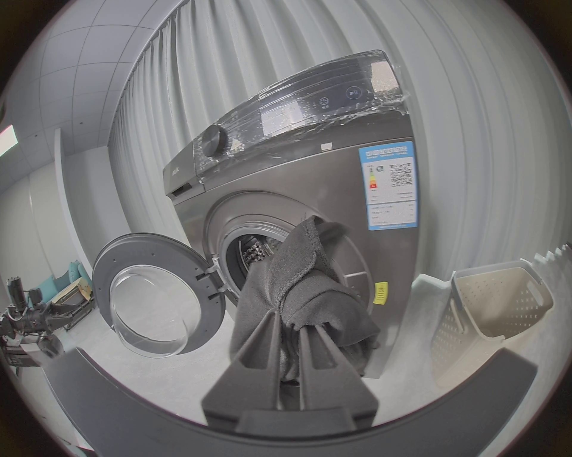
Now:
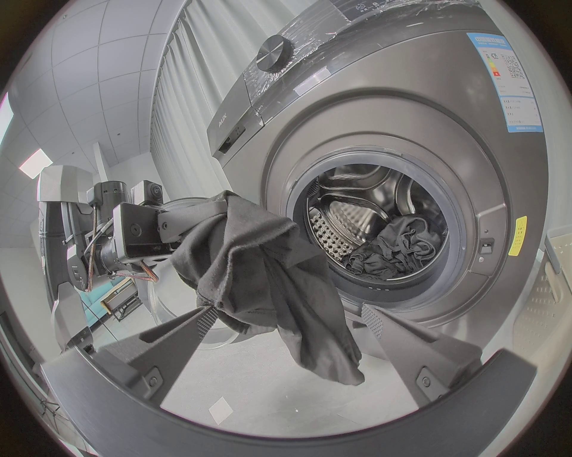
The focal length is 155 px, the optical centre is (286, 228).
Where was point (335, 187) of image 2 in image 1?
hidden
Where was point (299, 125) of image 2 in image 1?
[229, 198]
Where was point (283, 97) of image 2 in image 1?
[219, 176]
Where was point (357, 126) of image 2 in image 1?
[264, 211]
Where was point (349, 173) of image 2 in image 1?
hidden
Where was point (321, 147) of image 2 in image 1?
[242, 217]
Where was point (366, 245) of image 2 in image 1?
hidden
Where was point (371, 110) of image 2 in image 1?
[273, 203]
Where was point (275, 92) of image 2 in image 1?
[213, 171]
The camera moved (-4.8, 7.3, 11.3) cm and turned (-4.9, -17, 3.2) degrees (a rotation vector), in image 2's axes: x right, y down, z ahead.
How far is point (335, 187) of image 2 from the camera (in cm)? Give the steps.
In image 1: hidden, so can't triangulate
Depth by eye ≈ 54.0 cm
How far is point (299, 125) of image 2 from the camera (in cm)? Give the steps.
In image 1: (229, 198)
Lens distortion: too large to triangulate
Depth by eye ≈ 20.9 cm
